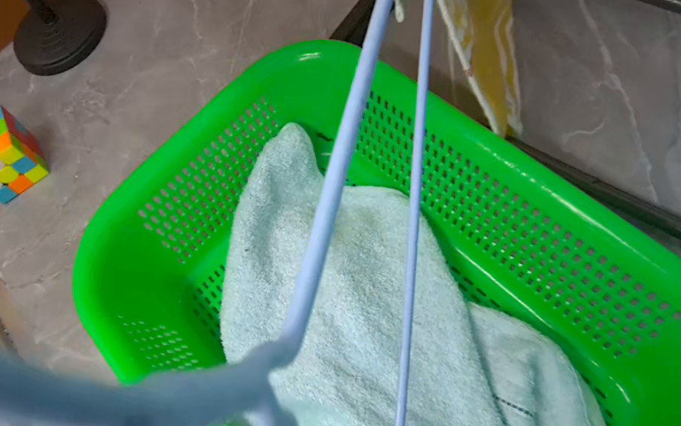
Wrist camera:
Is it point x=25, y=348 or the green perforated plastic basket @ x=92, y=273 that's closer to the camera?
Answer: the green perforated plastic basket @ x=92, y=273
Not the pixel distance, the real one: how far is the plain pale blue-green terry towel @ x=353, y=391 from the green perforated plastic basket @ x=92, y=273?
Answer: 18.9 cm
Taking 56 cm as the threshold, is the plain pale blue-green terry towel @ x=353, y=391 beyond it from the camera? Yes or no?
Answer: no
